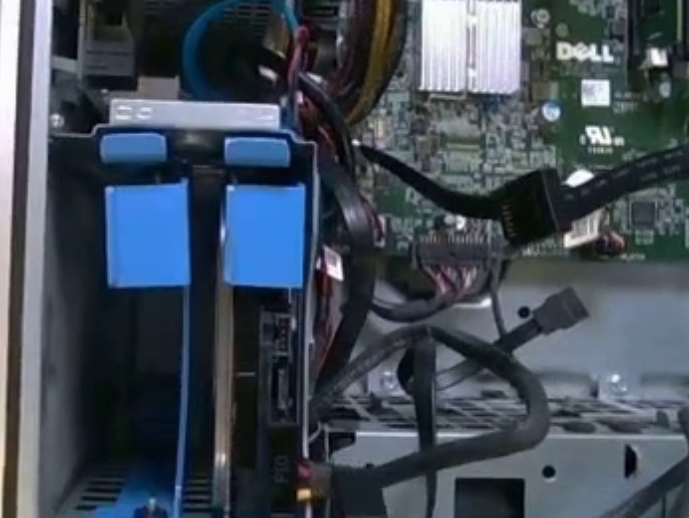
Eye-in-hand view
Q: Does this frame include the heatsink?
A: Yes.
